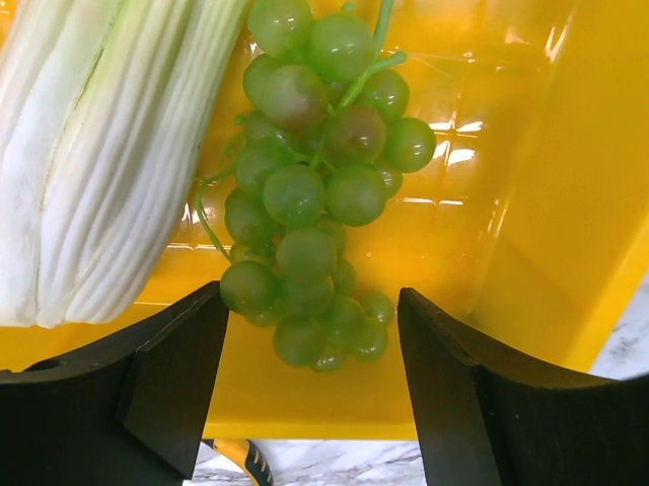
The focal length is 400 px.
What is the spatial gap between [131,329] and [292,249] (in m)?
0.048

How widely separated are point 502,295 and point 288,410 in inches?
3.99

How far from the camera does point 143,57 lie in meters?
0.104

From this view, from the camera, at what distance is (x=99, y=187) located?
0.378 ft

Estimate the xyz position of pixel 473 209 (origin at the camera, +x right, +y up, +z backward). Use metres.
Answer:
(0.062, 0.017, -0.169)

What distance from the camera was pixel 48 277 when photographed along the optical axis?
4.91 inches

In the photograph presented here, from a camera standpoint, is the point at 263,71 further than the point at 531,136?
No

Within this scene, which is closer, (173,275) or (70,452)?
(70,452)

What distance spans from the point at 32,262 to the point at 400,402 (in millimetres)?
135

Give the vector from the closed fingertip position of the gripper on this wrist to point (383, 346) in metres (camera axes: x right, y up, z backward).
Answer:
(0.030, -0.022, -0.016)

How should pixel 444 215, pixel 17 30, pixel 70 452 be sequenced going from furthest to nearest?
1. pixel 444 215
2. pixel 17 30
3. pixel 70 452

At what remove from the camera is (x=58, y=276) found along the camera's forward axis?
0.126 m

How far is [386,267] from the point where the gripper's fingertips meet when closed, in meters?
0.048

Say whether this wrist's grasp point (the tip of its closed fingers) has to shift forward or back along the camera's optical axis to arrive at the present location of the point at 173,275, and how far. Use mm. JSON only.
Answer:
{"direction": "forward", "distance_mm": 30}

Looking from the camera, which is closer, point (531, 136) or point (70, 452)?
point (70, 452)

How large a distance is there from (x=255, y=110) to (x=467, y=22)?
7.9cm

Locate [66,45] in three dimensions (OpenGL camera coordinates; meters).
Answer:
(-0.066, 0.051, -0.099)

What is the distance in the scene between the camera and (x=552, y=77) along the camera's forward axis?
14.3 centimetres

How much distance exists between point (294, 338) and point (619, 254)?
10.3 cm

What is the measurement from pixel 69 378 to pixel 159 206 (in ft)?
0.258

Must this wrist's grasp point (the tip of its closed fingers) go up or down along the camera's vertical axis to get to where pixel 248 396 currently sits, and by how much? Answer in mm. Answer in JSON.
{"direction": "down", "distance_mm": 38}

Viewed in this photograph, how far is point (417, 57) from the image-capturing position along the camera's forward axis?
0.458 ft

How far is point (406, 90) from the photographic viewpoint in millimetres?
130

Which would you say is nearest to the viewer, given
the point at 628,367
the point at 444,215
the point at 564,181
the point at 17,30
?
the point at 17,30

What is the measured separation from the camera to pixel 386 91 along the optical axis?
0.416 ft

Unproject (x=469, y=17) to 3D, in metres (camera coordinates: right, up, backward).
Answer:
(0.048, 0.079, -0.134)

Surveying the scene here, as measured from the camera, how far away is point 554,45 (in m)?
0.139
